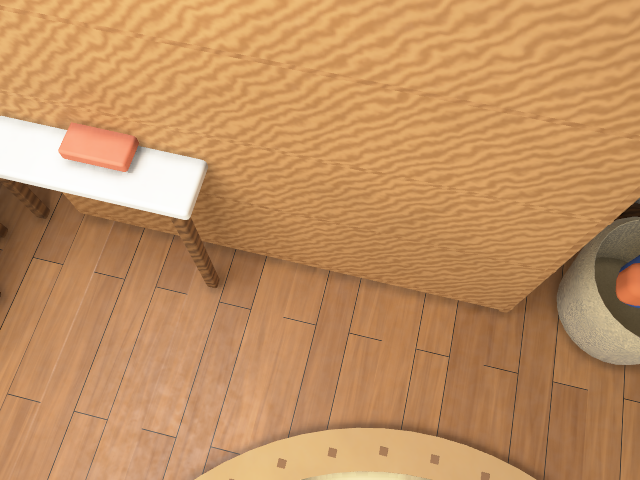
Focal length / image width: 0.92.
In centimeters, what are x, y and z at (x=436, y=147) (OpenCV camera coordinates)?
(27.0, -21.5, 137.3)

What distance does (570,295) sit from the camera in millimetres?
2140

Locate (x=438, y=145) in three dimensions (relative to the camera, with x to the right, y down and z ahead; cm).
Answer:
(27.3, -21.8, 136.4)

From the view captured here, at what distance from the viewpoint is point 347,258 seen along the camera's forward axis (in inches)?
85.35

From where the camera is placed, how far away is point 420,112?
1267 mm

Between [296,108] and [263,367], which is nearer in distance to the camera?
[296,108]

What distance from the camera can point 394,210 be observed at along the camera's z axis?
67.75 inches

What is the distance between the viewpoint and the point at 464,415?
85.02 inches

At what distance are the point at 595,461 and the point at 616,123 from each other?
4.757 feet

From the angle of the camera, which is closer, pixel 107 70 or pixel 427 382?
pixel 107 70

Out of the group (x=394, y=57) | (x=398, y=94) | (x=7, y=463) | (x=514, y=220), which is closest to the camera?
(x=394, y=57)

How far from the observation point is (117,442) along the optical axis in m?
2.112

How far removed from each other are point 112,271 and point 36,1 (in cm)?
130.5

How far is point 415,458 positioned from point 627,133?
1.337 metres

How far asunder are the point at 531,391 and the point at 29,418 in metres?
1.838

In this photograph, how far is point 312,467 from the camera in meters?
2.035

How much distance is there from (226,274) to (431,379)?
889mm

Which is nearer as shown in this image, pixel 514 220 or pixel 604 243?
pixel 514 220

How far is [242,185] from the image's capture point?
1.812 m

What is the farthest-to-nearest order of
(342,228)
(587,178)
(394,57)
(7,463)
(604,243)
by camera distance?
(604,243) > (7,463) > (342,228) > (587,178) > (394,57)

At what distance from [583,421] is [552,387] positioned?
0.154 metres

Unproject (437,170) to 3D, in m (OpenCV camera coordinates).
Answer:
(0.291, -0.172, 1.464)

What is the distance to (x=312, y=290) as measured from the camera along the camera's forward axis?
2334 millimetres
